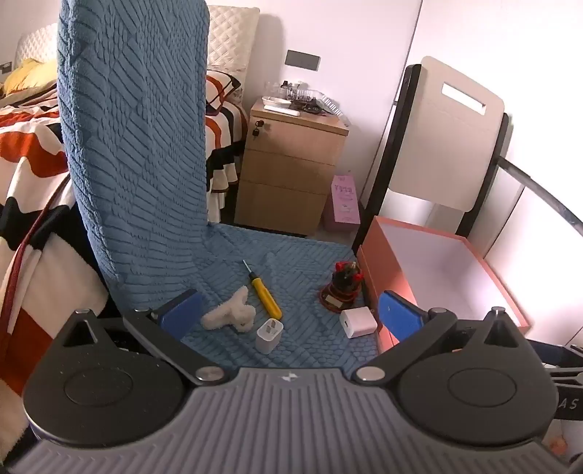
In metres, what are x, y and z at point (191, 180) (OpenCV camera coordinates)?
(-0.191, -0.090, 0.483)

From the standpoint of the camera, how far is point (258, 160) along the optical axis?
110.8cm

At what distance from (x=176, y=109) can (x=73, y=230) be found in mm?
239

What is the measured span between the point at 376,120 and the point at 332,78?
13.86 inches

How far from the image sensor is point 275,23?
1.114 meters

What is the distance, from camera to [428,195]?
24.31 inches

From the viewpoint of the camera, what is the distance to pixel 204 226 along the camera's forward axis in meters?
0.600

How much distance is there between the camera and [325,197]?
1226 millimetres

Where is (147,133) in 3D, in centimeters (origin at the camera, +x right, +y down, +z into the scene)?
(-17.9, -11.6, 28.6)

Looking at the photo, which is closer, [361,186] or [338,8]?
[338,8]

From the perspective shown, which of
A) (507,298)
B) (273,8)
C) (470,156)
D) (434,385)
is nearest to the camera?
(434,385)

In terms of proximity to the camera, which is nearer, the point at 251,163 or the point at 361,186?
the point at 251,163

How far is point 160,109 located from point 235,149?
2.664 feet

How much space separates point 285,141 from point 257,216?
383 millimetres

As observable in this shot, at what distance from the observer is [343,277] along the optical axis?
48.4 cm

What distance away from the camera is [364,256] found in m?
0.630

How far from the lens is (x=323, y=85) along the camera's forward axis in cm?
131.9

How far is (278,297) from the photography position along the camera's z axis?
0.500 m

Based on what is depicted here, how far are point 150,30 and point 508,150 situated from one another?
0.847m

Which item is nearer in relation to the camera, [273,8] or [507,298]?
[507,298]

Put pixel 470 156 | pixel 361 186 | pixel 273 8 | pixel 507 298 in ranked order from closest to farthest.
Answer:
pixel 507 298 → pixel 470 156 → pixel 273 8 → pixel 361 186

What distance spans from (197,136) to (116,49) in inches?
11.52

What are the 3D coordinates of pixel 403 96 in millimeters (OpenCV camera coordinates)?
(242, -288, 510)
